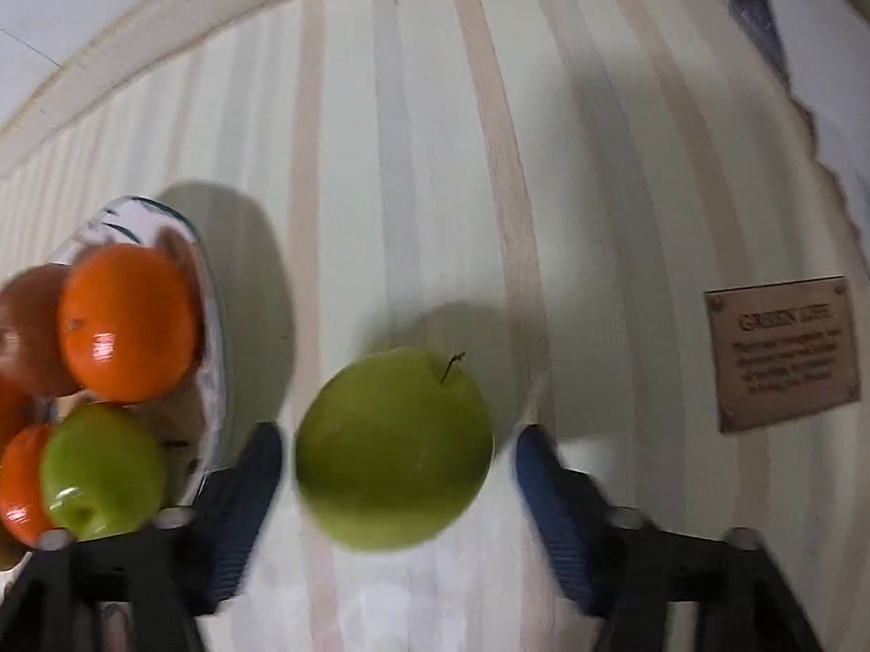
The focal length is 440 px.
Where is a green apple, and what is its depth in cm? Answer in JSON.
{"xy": [394, 439], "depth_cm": 9.8}
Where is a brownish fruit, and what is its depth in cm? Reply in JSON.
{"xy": [24, 308], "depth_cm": 13.4}
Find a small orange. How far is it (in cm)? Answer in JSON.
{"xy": [126, 315], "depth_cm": 12.4}
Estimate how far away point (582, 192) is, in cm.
14.2
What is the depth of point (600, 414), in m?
0.129
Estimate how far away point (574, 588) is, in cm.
6.9
